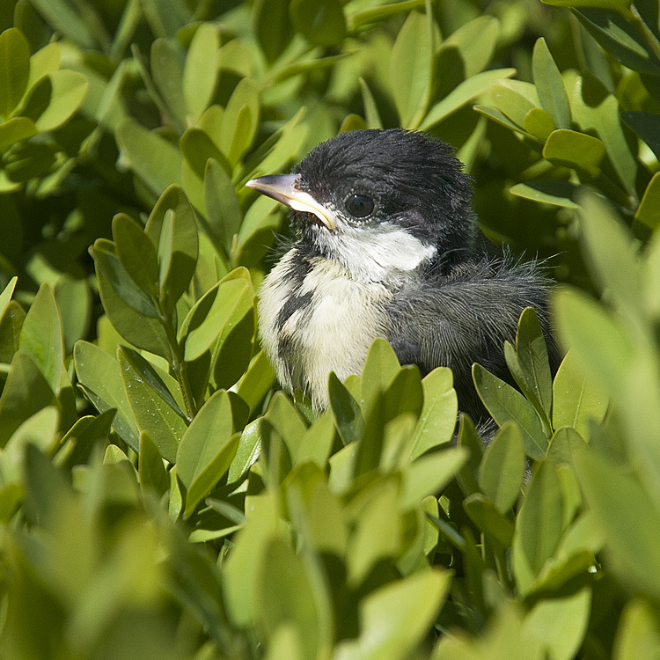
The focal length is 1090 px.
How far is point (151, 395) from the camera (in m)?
0.203
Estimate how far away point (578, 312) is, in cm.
15.3
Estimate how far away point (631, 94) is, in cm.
25.3
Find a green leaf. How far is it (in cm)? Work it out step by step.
Location: (609, 253)
Opposite edges: (588, 193), (637, 323)
Size in the image = √((637 - 588)² + (323 - 193)²) = 139 px
Actual size ≈ 1.9 cm
Depth = focal length × actual size / size in the image = 1090 × 1.9 / 139 = 14.9 cm
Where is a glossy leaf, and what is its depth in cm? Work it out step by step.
Location: (537, 525)
Opposite edges: (523, 594), (551, 462)
Size in the image = √((551 - 523)² + (594 - 462)²) = 135 px
Actual size ≈ 2.1 cm
Depth = focal length × actual size / size in the image = 1090 × 2.1 / 135 = 17.0 cm
